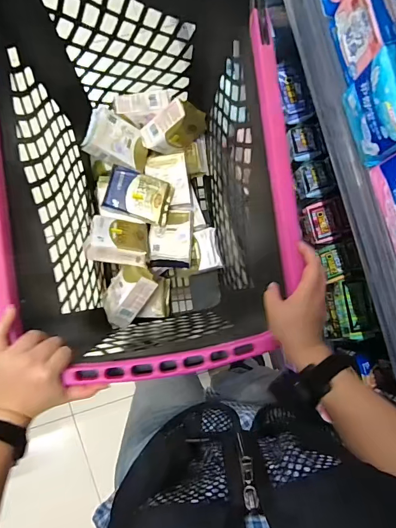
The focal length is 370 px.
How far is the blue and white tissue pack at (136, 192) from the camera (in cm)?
76.8
